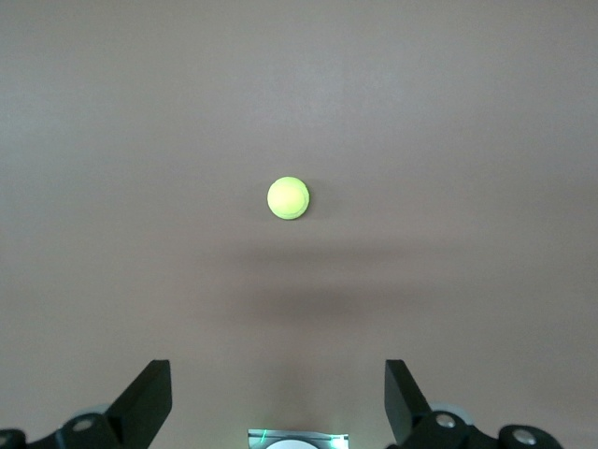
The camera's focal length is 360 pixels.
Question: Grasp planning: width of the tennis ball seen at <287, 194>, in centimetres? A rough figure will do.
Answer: 6 centimetres

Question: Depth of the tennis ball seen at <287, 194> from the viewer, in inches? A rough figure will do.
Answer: 22 inches

